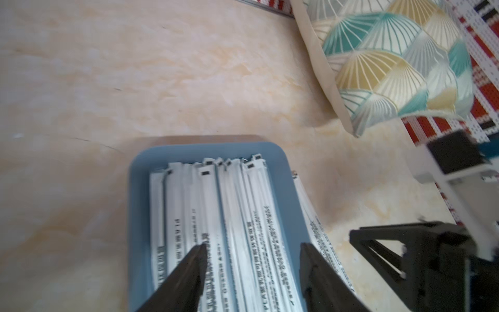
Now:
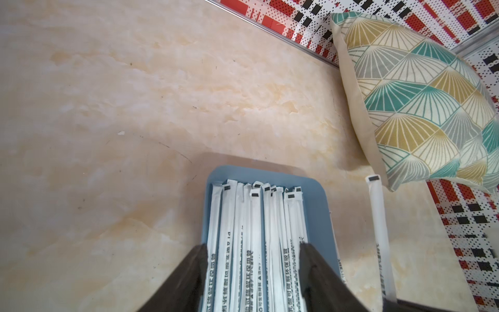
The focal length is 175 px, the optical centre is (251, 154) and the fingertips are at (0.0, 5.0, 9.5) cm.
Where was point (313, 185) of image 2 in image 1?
[273, 149]
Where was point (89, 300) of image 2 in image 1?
out of view
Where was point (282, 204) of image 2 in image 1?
[241, 176]
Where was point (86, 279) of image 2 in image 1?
out of view
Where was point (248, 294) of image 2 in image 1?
[209, 279]
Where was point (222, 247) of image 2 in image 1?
[171, 236]
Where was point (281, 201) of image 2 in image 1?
[240, 173]
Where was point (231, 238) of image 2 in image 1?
[181, 225]
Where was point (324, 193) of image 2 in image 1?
[285, 156]
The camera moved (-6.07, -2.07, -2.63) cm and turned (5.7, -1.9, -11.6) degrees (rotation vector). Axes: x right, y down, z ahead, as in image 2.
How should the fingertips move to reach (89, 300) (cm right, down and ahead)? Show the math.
Same point in image 1: out of view, so can't triangulate
Depth by eye ≈ 14.9 cm
Right of the camera ≈ -13.8 cm
Down from the camera ≈ 11.7 cm
From the fingertips = (right, down, depth) - fingertips = (-13.8, 11.7, 14.9) - (0.0, 5.0, 9.5) = (-13.8, 6.7, 5.4) cm
Between the fingers? no
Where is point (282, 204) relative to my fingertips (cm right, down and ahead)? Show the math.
Same point in image 1: (241, 176)
Lens distortion: small
With the camera's turn undone = (241, 176) rotated by (-5.7, 1.9, 11.6) degrees = (241, 192)
Shift in x = 241 - 282 = -41 px
Pixels from centre = 241 - 251 = -10 px
Depth = (focal length · move right - pixels from centre · move ahead) / shift = (175 · (-6.07) - (-10) · (-2.63)) / (-41) = (-1062.25 - 26.3) / (-41) = -1088.55 / (-41) = 26.5 cm
Right of the camera ≈ 4.8 cm
Down from the camera ≈ 7.1 cm
From the fingertips = (right, down, depth) - fingertips = (4.8, 7.1, 26.5) - (0.0, 5.0, 9.5) = (4.8, 2.1, 17.0) cm
Between the fingers? no
